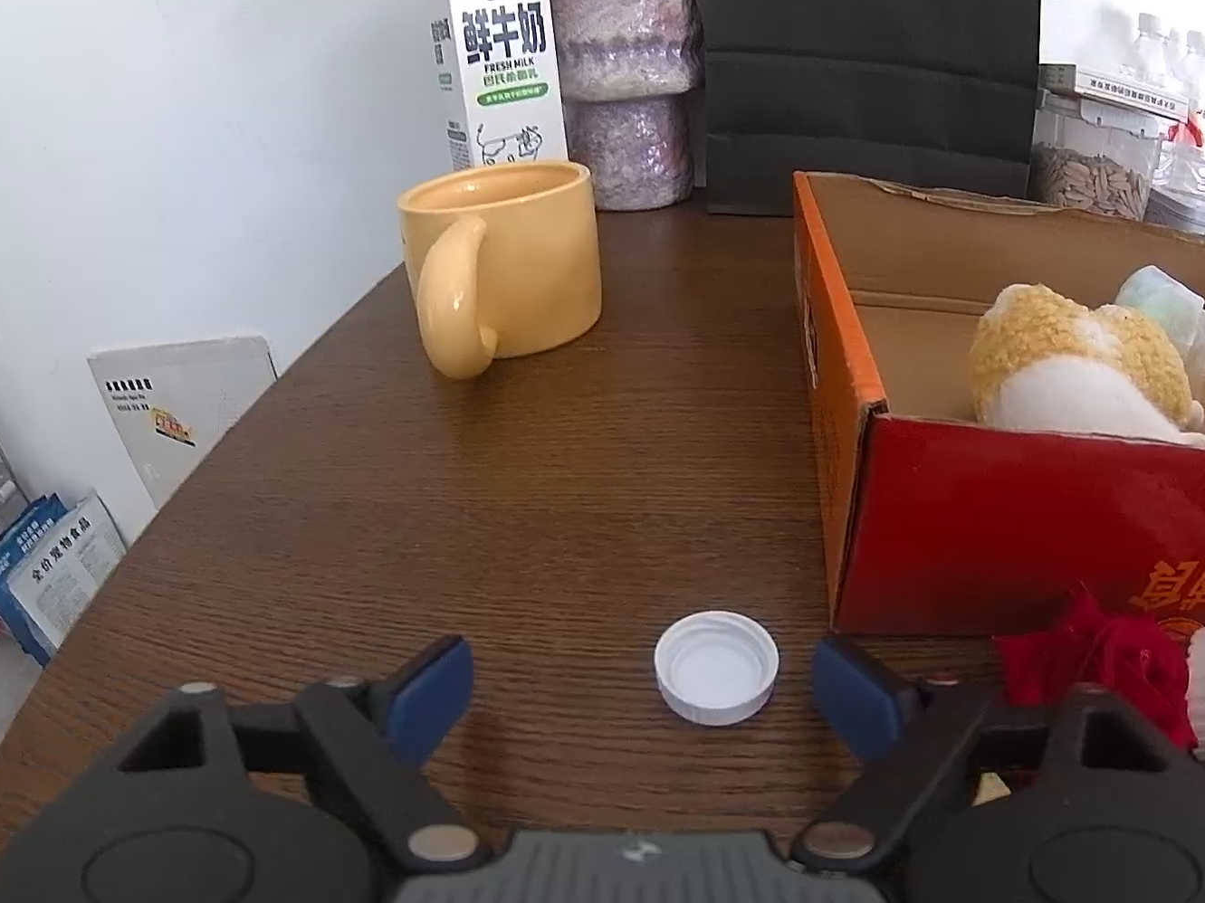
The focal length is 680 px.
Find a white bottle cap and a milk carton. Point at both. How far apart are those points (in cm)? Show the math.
White bottle cap: pixel (715, 660), depth: about 15.9 cm
Milk carton: pixel (493, 36), depth: about 37.1 cm
Gap across the image: about 35.7 cm
Depth gap = 37.1 - 15.9 = 21.2 cm
Total distance = sqrt(gap across the image^2 + depth gap^2) = sqrt(35.7^2 + 21.2^2) = 41.5 cm
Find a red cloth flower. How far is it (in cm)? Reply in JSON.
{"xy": [1123, 652], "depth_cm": 11.4}
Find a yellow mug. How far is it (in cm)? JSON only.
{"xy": [503, 269], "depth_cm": 27.7}
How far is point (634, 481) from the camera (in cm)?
23.2
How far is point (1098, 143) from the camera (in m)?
0.39
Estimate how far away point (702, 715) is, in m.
0.15
